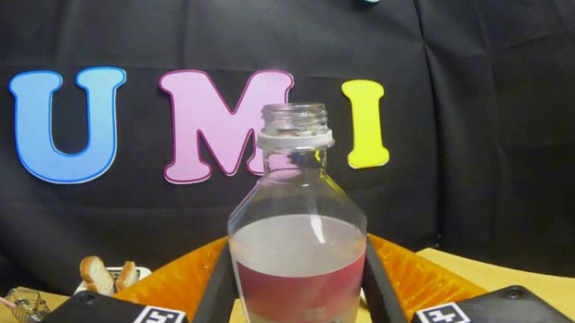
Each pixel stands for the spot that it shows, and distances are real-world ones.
what is distance between the spot at pixel column 468, row 29 and the spot at pixel column 185, row 104 Answer: 1028 mm.
How far away does the spot at pixel column 468, row 29 sit from the point where this was shot? Answer: 888 mm.
The spot at pixel column 257, row 304 and the spot at pixel column 441, row 260: which is further from the camera? Answer: The spot at pixel column 441, row 260.
From where the camera is, is the spot at pixel column 291, row 141 the more distant one compared to the spot at pixel column 185, row 104? Answer: Nope.
Is the separation between the spot at pixel column 184, row 242 and the camera under 410 mm? Answer: Nope.
Give me the range from the camera to the spot at pixel column 512, row 12. Answer: 718 mm.
